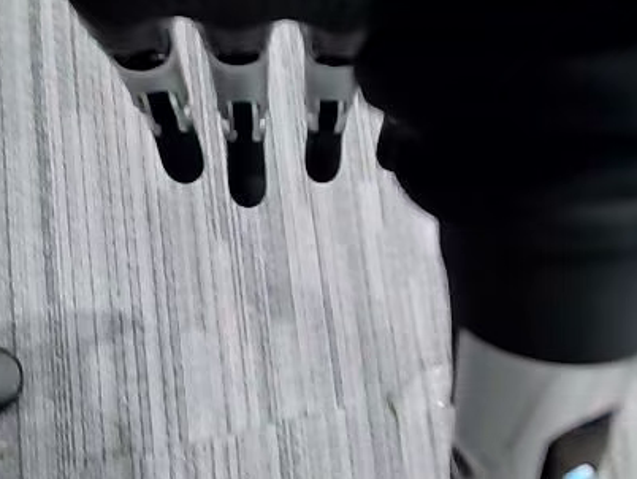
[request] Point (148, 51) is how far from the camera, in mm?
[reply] 119 millimeters.
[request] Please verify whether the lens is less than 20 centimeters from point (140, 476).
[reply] No.
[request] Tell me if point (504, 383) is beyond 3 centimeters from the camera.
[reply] Yes.
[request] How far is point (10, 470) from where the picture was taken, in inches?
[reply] 15.0 inches.
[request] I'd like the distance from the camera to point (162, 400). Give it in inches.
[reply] 18.1 inches.
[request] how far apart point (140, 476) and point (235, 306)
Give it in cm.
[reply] 19.4 centimeters.
